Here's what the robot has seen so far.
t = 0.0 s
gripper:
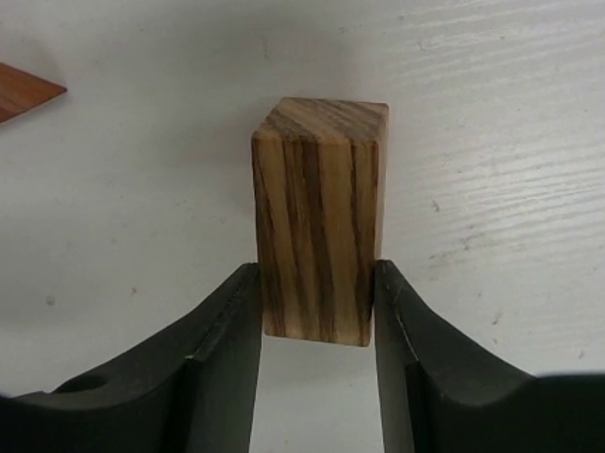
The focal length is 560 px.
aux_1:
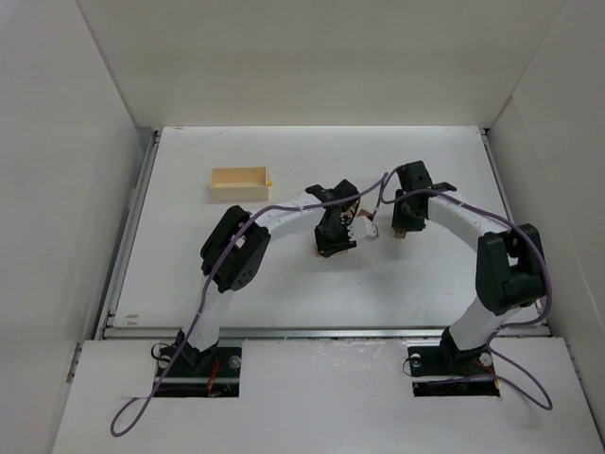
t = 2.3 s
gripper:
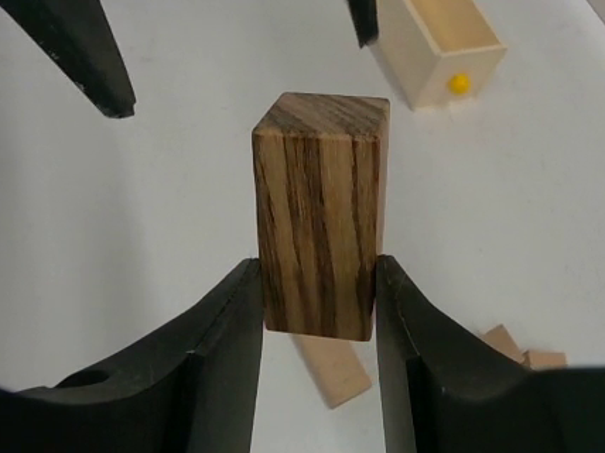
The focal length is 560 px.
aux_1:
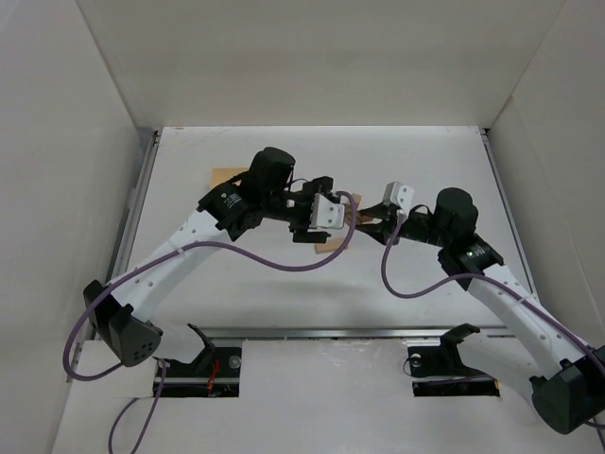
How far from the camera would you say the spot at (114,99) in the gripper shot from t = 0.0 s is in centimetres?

Roughly 17.7 cm.

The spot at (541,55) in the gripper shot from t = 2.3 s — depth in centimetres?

Roughly 59.1 cm.

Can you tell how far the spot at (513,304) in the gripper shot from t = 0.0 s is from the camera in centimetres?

Roughly 19.9 cm.

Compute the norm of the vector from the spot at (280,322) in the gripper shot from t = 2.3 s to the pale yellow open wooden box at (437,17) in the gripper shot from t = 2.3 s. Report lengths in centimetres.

Roughly 49.1 cm.

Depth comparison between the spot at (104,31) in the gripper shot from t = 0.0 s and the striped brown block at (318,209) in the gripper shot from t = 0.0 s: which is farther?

The spot at (104,31) in the gripper shot from t = 0.0 s.

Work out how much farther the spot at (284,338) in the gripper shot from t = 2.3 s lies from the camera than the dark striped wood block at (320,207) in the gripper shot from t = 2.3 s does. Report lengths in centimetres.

Roughly 26.5 cm.

